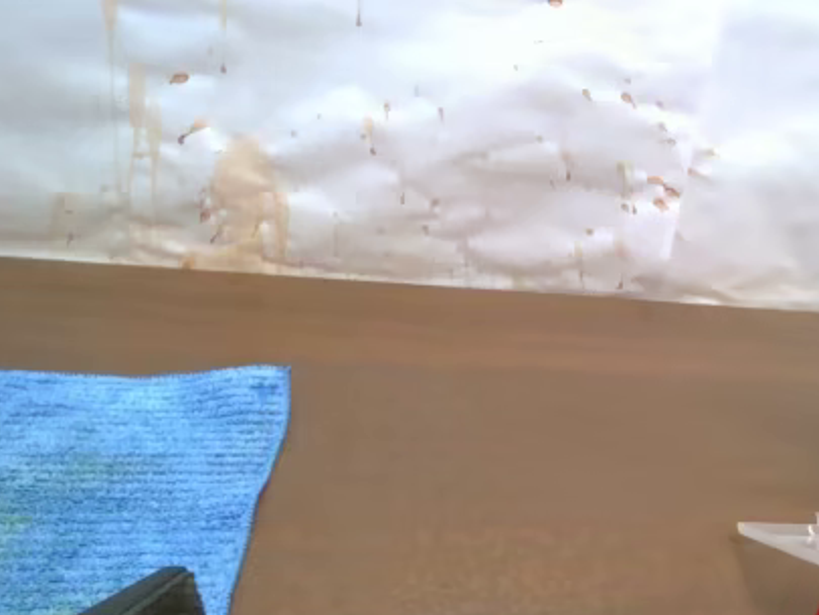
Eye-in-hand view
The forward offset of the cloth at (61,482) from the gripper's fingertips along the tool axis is 18.2 centimeters.
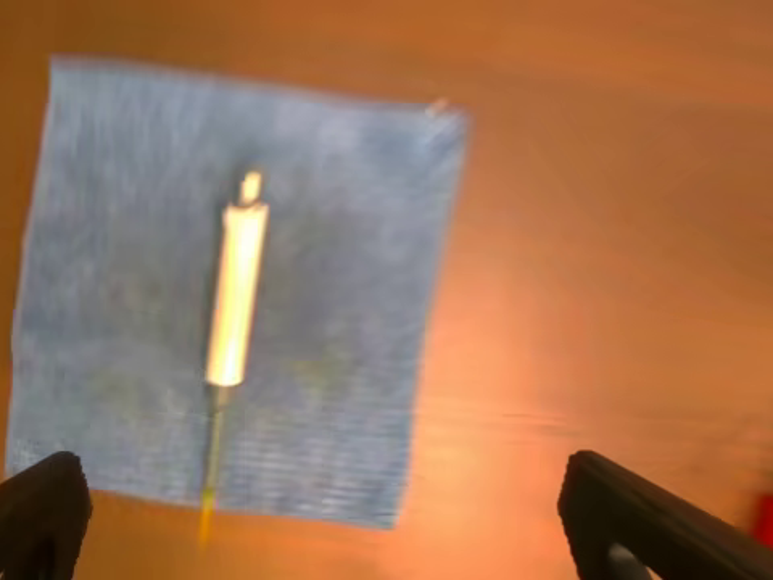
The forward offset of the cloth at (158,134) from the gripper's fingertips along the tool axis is 30.7 centimeters.
